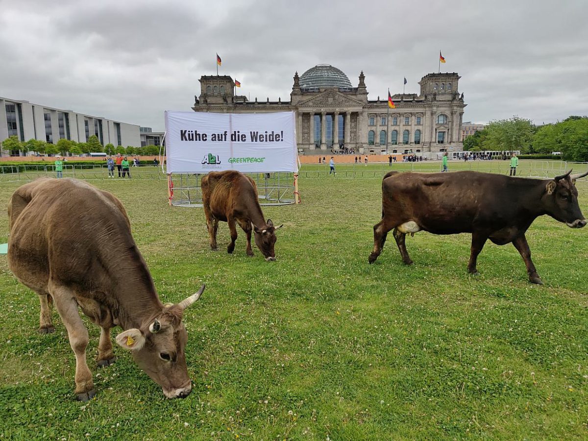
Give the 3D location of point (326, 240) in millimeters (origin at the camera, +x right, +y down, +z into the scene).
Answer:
(1016, 644, 11430)

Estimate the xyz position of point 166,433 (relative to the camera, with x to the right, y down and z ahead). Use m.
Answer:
(-1.26, 2.11, 3.57)

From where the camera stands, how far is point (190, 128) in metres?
17.5

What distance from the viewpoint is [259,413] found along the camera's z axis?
3.88 meters

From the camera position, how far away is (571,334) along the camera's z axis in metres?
5.37

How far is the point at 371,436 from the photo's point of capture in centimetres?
352

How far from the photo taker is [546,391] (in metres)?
4.16

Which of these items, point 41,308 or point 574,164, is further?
point 574,164

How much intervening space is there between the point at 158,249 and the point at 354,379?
25.7 feet

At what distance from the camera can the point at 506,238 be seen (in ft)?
25.5

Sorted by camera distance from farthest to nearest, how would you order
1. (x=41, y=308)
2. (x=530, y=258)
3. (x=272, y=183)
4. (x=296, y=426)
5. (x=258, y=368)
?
1. (x=272, y=183)
2. (x=530, y=258)
3. (x=41, y=308)
4. (x=258, y=368)
5. (x=296, y=426)

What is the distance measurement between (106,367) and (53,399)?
667 mm

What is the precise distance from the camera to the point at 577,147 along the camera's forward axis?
5703 cm

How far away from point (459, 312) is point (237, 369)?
3.91m

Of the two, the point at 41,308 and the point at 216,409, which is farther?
the point at 41,308

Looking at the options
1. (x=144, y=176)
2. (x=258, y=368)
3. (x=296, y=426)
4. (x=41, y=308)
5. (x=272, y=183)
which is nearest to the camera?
(x=296, y=426)

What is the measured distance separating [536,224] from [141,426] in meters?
14.8

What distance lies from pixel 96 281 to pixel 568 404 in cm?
537

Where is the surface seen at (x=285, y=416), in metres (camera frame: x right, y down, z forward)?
(-0.09, 2.08, 3.83)

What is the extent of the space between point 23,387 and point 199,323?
2.32m

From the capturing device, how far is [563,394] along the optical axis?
4098 mm

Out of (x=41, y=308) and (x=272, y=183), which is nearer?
(x=41, y=308)

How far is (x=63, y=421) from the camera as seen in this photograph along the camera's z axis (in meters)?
3.76
